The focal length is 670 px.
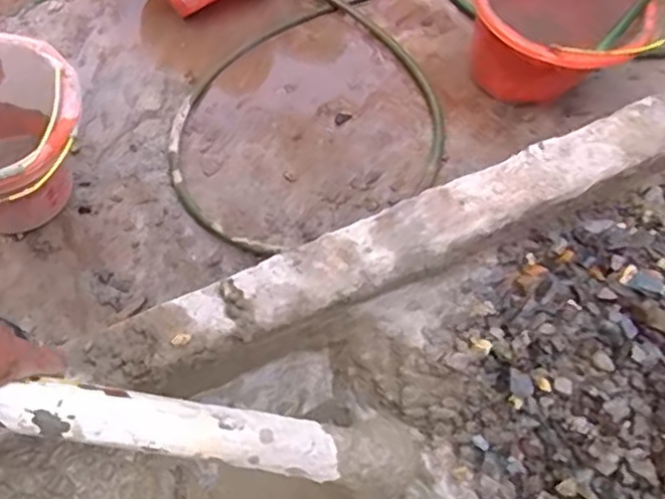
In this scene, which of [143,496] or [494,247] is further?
[494,247]

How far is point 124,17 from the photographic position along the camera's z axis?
4.061 ft

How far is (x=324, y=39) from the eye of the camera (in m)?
1.243

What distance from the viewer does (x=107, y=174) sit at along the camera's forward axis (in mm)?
1051

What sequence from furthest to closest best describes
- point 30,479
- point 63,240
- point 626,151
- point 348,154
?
point 348,154 → point 63,240 → point 626,151 → point 30,479

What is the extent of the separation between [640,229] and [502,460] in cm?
36.3

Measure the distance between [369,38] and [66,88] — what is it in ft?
1.938

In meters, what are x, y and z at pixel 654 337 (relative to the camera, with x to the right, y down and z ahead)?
(0.360, 0.100, 0.825)

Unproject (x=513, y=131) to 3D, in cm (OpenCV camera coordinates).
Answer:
(29.0, -19.5, 115.6)

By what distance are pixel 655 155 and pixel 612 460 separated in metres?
0.382

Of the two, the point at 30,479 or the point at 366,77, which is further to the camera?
the point at 366,77

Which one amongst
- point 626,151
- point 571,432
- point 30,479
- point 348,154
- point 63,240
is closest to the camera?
point 30,479

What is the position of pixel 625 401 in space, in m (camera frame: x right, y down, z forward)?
(0.310, 0.165, 0.779)

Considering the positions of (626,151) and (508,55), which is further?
(508,55)

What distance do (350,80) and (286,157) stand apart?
0.215 m

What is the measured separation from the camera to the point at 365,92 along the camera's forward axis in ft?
3.906

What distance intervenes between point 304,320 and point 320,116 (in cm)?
50.1

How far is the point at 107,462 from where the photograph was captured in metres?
0.737

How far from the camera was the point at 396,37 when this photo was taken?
1274mm

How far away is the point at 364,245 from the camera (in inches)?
31.38

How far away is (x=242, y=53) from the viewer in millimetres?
1233

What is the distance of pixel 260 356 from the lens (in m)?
0.791

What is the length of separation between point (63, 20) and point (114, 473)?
0.838 meters
